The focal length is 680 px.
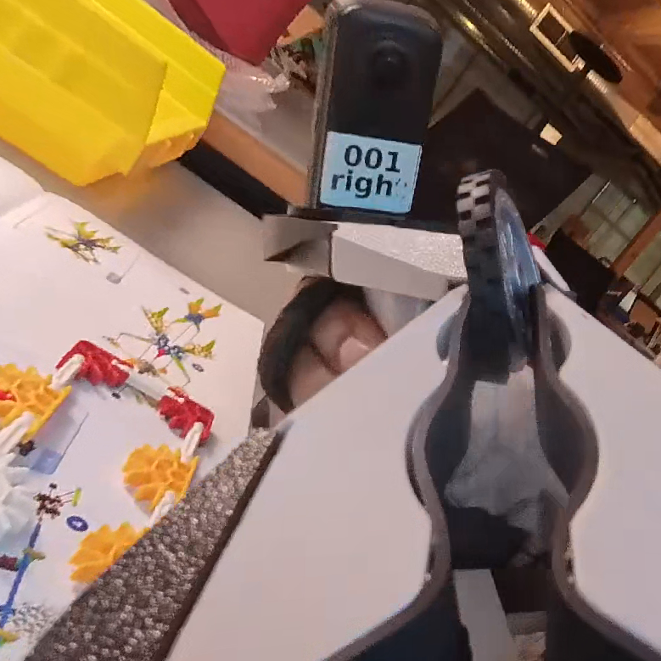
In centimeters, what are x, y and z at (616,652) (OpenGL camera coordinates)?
(2.9, -3.2, -6.2)

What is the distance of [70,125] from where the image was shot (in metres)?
0.486

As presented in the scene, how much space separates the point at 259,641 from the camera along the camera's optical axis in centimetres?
7.0

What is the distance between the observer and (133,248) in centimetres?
47.3

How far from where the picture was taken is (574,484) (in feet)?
0.316

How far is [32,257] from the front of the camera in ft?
1.269

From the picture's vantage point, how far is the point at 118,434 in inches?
11.89

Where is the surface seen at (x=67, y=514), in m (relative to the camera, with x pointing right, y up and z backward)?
(-0.079, -0.062, -0.252)

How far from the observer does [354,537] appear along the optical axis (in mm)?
80

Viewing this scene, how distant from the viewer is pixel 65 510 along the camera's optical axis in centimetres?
25.3

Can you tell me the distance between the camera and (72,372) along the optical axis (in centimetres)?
30.9
